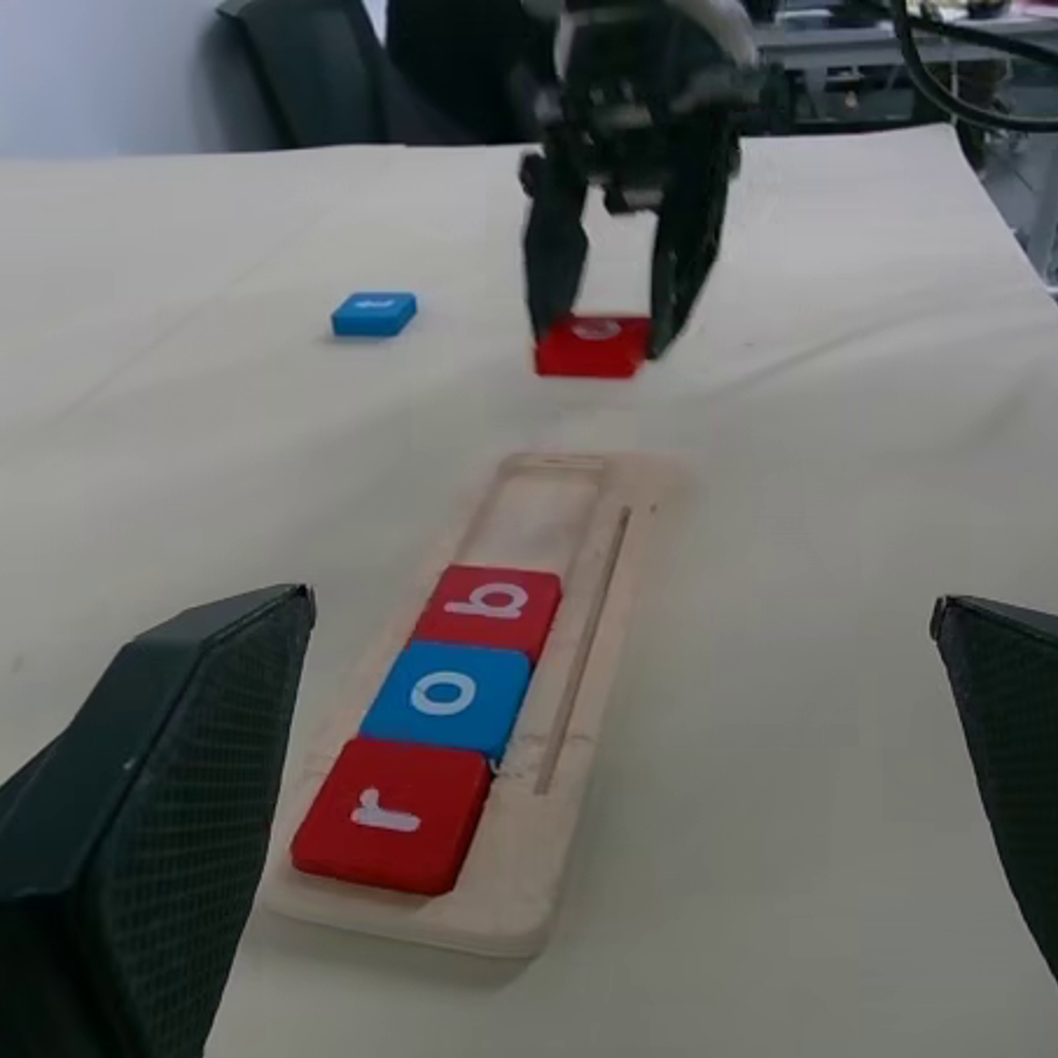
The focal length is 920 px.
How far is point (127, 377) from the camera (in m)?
0.404
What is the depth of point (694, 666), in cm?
23.6
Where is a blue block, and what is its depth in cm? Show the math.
Location: (449, 694)
Edge pixels: (384, 682), (516, 709)
Span in pixels = √((516 - 384)² + (709 - 682)²) = 135 px
Real span ≈ 3.1 cm
Distance = focal length × real span / span in pixels = 920 × 3.1 / 135 = 21.1 cm
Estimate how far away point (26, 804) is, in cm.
6.0
